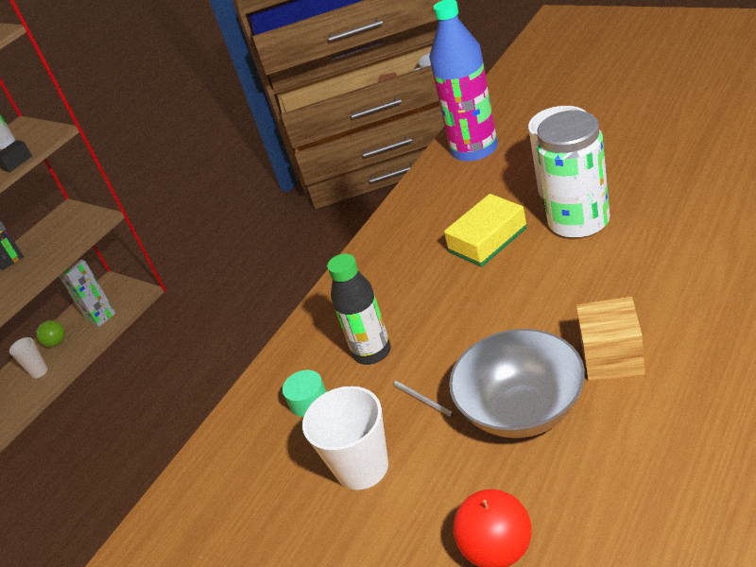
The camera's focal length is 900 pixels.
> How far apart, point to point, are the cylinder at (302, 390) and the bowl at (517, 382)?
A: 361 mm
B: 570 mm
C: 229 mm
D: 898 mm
C
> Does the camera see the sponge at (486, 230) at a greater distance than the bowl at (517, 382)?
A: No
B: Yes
B
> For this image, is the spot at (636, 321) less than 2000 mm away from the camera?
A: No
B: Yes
B
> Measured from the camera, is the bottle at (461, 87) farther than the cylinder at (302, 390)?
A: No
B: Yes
B
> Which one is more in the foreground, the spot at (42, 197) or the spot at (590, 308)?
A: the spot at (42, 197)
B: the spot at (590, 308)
B
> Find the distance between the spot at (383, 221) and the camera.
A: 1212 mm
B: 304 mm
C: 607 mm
A
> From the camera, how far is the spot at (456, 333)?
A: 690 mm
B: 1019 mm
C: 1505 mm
B
